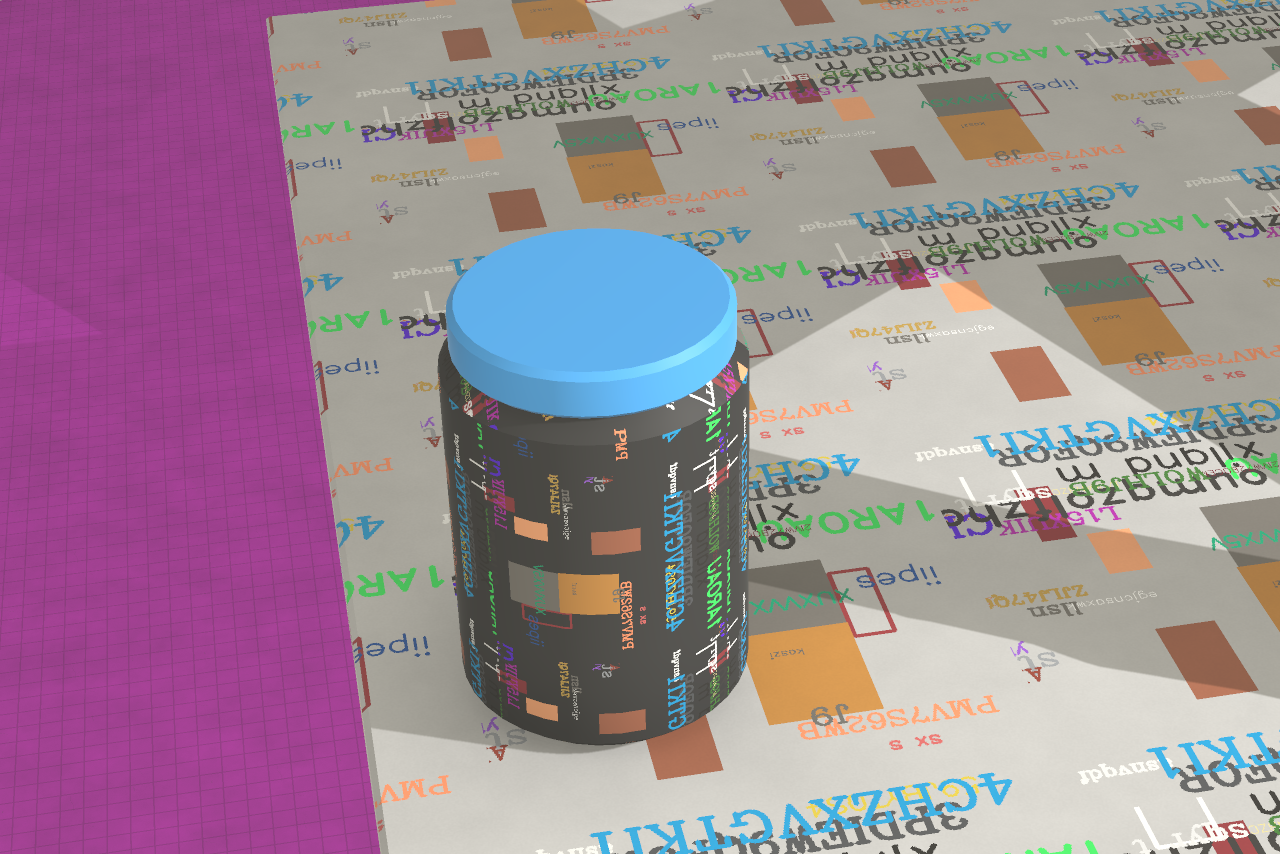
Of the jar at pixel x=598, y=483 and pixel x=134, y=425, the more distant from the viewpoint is pixel x=134, y=425.
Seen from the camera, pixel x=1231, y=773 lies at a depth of 67.3cm.
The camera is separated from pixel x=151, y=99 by 312.3cm.
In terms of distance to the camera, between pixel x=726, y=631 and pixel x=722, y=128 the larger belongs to pixel x=722, y=128.
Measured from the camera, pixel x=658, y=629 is 66.1cm away.
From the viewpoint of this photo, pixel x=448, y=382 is 64.5cm away.
